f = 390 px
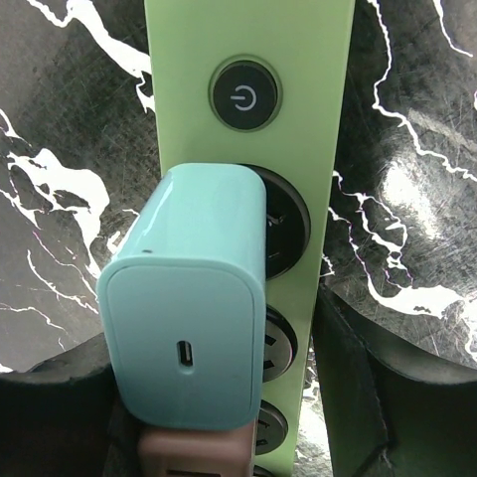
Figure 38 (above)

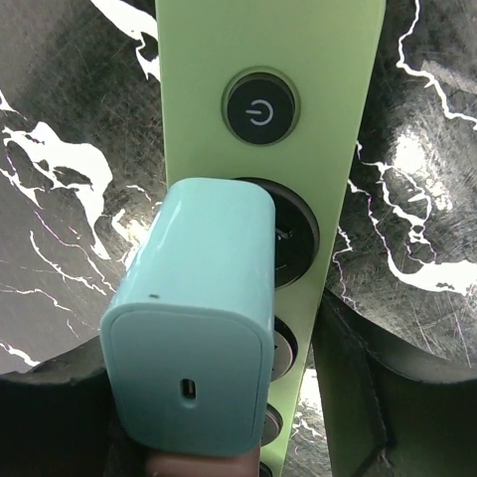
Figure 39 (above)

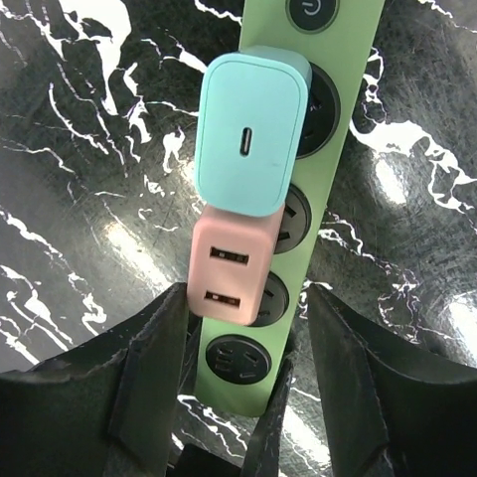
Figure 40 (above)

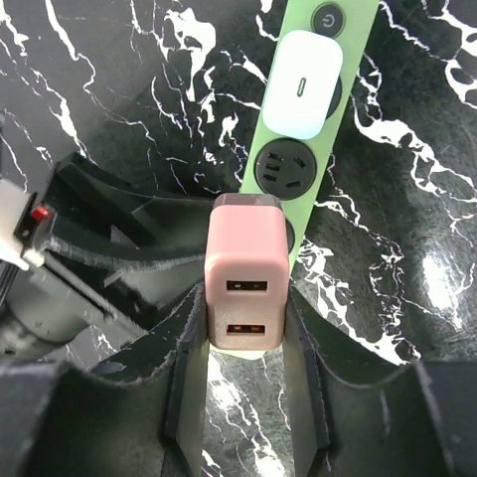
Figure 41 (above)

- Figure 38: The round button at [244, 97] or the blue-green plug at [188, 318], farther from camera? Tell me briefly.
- The round button is the more distant one.
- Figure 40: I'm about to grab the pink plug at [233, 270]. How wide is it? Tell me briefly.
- Something like 27 mm.
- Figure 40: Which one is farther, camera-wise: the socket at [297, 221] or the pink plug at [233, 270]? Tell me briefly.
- That would be the socket.
